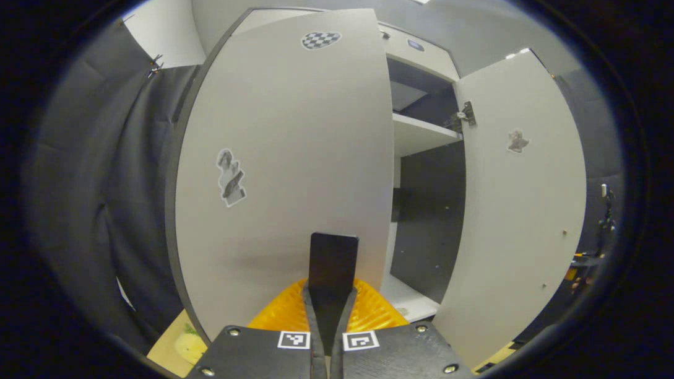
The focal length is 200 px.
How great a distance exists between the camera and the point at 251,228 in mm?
113

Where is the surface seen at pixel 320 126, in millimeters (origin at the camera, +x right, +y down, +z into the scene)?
(-10, -48, 124)

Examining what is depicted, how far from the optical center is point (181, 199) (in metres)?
0.104

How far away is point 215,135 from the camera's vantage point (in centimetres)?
11.0

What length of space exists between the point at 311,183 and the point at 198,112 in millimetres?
104

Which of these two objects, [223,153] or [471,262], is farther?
[471,262]

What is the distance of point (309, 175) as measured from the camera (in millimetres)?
122

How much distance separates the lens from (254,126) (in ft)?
0.381

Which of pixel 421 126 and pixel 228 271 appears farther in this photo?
pixel 421 126

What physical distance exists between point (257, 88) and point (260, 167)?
68 millimetres

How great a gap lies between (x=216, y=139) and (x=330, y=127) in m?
0.077

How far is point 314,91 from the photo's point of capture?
125 millimetres

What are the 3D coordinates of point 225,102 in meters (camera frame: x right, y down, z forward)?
(-0.079, -0.071, 0.112)

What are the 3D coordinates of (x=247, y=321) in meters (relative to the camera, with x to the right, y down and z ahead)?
(-0.066, 0.115, 0.107)

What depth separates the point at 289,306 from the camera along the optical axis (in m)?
0.092

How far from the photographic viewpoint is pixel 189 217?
0.105 metres

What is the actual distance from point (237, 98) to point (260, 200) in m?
0.085

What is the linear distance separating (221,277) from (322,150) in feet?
0.397

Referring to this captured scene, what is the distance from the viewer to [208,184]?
10.9cm

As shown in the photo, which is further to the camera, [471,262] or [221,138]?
[471,262]

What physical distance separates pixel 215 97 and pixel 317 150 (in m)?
0.092
